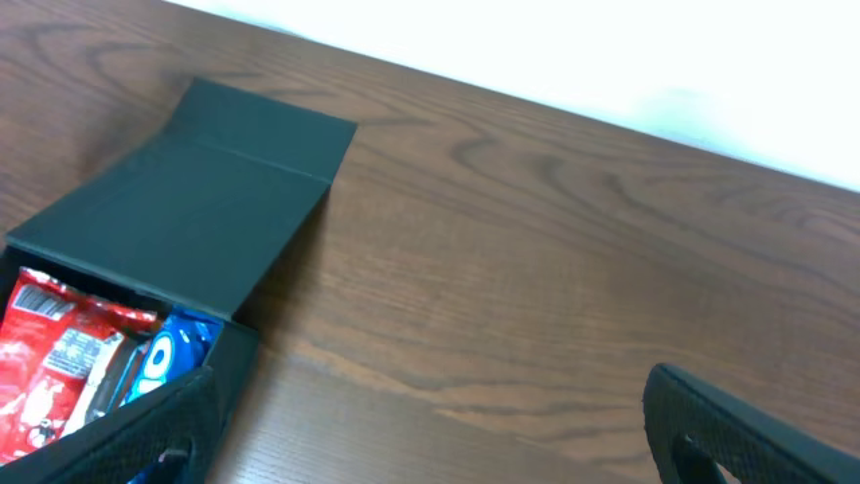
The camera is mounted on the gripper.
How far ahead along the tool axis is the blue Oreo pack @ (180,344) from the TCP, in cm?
18.9 cm
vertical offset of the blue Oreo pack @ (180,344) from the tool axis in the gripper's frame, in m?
down: 0.135 m
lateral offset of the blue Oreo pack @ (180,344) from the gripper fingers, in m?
left: 0.185 m
